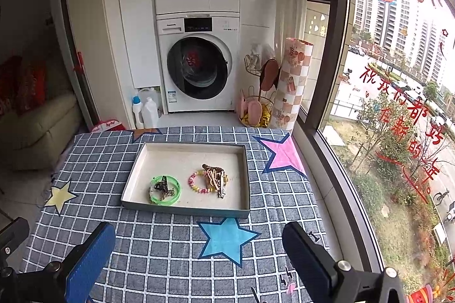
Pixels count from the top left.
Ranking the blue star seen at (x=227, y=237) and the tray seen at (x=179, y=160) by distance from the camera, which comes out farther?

The tray.

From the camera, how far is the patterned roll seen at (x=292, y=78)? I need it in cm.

95.6 centimetres.

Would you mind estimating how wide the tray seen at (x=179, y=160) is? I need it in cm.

30.3 centimetres.

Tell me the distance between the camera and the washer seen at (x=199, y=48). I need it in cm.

115.7 centimetres.

